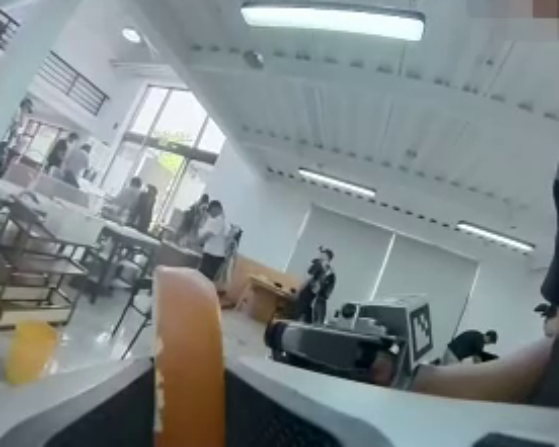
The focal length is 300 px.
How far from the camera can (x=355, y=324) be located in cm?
32.9

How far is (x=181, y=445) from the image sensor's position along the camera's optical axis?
80 millimetres

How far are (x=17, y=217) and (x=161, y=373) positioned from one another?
1674 mm

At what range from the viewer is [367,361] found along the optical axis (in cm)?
27.6

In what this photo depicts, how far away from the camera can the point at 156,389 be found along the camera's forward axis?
3.27 inches

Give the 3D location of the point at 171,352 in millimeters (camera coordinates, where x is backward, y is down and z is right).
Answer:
(-88, 42, -32)

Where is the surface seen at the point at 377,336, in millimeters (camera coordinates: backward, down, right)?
(-287, 105, 94)

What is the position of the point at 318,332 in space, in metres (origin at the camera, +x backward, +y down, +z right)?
(-0.266, 0.094, 0.036)

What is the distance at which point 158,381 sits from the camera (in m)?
0.084

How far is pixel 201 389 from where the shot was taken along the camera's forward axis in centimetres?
8.7

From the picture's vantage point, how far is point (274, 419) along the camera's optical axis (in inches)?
2.86

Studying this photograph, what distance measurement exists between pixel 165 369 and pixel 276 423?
0.037 metres

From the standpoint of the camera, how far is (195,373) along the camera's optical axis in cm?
8.8

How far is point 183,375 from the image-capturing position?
86 millimetres
